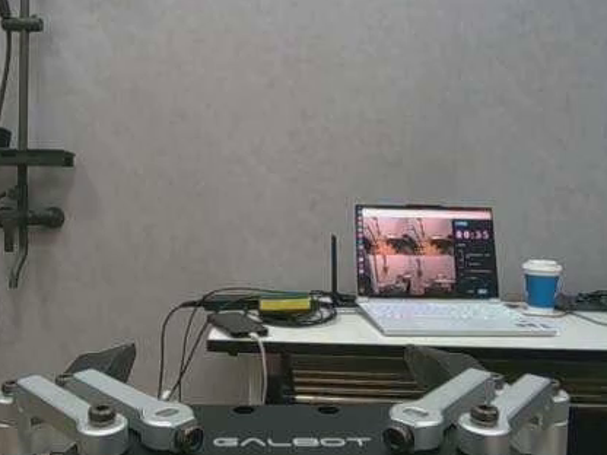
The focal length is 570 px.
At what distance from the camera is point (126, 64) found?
1.518m

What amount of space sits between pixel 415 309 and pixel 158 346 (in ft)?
2.355

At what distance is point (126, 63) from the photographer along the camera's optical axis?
4.980 ft

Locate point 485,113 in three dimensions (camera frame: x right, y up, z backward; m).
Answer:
(0.483, 0.308, -1.582)

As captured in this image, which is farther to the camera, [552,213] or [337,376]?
[552,213]

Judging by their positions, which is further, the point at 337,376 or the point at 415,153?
the point at 415,153

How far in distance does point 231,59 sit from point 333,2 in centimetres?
31.3

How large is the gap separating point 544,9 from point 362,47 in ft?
1.615

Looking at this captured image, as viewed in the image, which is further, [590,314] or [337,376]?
[590,314]

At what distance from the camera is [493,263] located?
141.7 centimetres

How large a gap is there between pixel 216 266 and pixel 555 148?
96.6 cm

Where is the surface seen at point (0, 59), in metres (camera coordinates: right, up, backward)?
(-0.837, 0.468, -1.495)

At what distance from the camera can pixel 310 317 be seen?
1.238m

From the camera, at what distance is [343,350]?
106.7 centimetres

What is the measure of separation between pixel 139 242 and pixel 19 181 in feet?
1.168

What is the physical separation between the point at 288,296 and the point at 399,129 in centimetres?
58.1

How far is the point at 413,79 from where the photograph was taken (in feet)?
5.140

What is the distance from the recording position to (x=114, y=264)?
5.059 ft

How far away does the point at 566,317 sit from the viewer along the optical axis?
1.371 m

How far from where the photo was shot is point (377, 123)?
156.7 centimetres

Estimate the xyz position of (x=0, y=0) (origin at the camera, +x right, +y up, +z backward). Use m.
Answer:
(-0.785, 0.591, -1.398)
